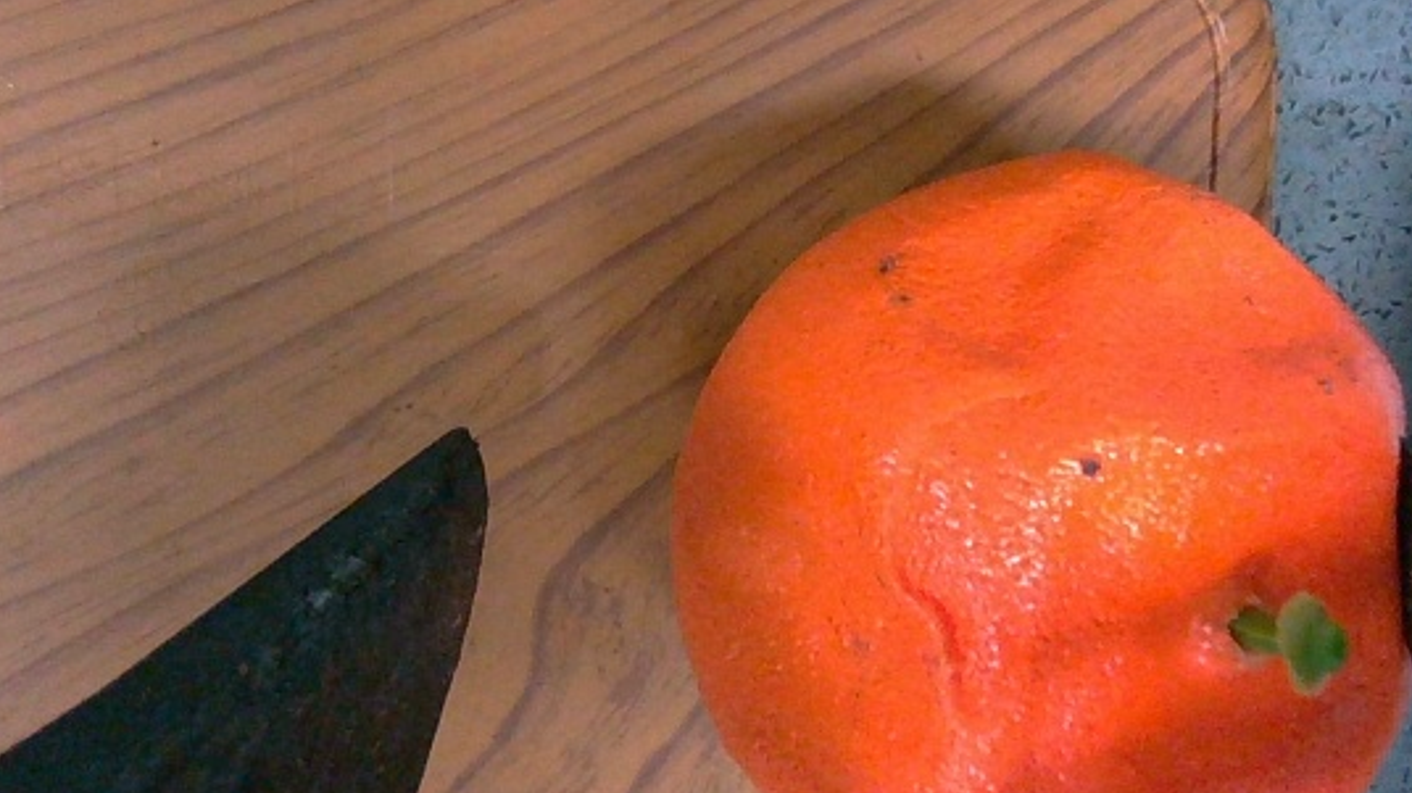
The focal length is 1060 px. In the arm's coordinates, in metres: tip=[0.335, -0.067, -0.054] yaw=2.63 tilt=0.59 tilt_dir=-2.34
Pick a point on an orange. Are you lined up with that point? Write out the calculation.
Orange: at (1031, 530)
Going straight down, the gripper lands at: (924, 474)
Offset right in the image ≈ 0.004 m
Offset up in the image ≈ -0.003 m
Image right, in the arm's axes = (cos(yaw), sin(yaw)) = (cos(2.63), sin(2.63)) = (-0.872, 0.490)
Image up, in the arm's axes = (-sin(yaw), cos(yaw)) = (-0.490, -0.872)
Move = offset right * image right + offset up * image up = 0.004 * (-0.872, 0.490) + (-0.003) * (-0.490, -0.872) = (-0.002, 0.005) m
Goal = tip + move = (0.335, -0.067) + (-0.002, 0.005) = (0.333, -0.062) m
Distance to move = sqrt((-0.002)^2 + 0.005^2) = 0.005 m
Lined up (within 0.02 m)? 0.005 < 0.02, so yes
